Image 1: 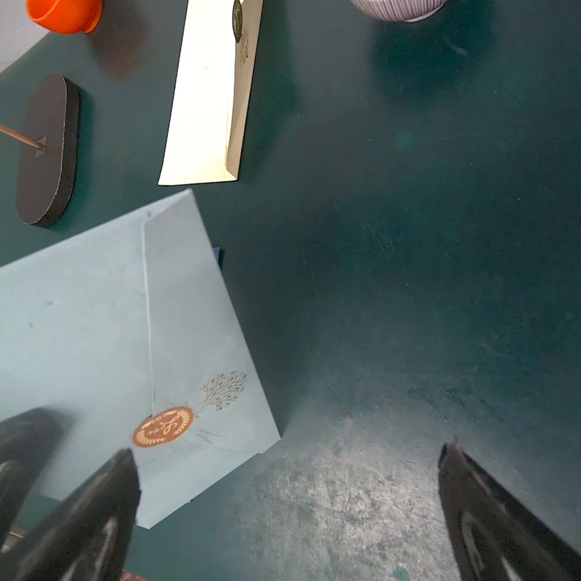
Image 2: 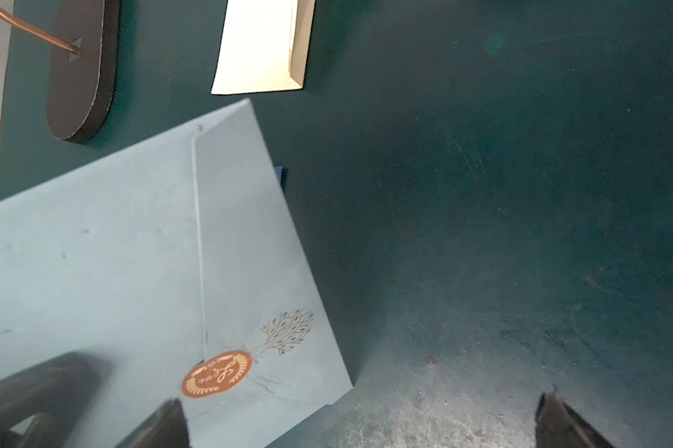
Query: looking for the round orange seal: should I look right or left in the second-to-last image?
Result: left
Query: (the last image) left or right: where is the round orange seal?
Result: left
